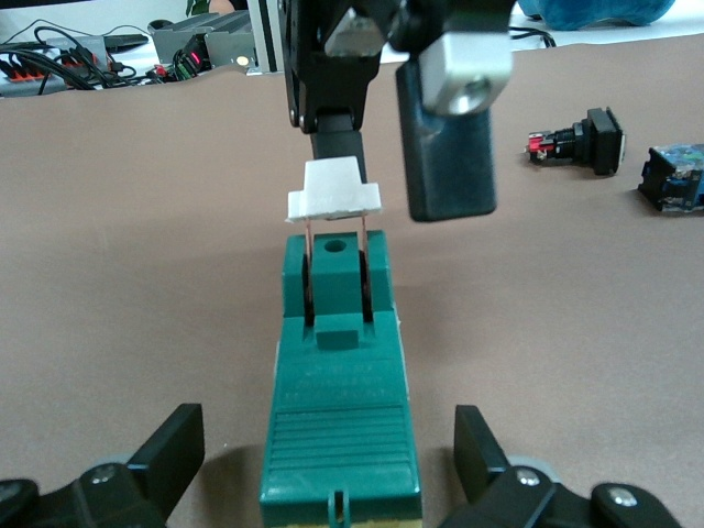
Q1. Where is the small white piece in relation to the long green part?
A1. The white piece is just above the end of the green part, with its metal prongs at the slots.

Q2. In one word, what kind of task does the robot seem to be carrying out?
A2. Assembly

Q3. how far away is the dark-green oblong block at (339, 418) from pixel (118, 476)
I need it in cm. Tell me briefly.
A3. approx 5.8 centimeters

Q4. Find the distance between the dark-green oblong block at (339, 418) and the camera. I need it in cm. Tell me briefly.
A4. The depth is 12.5 centimeters.

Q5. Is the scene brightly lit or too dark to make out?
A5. Well lit, with soft shadows

